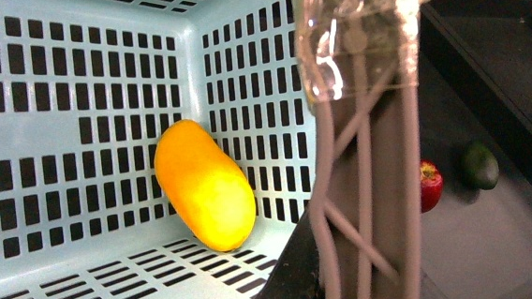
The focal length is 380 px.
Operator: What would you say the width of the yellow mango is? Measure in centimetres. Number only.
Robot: 5.8
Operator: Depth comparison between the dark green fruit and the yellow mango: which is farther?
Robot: dark green fruit
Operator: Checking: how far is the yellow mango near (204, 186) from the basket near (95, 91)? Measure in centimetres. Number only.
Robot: 11.3
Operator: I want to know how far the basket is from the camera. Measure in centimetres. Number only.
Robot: 28.7
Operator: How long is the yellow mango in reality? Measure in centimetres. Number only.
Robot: 11.0
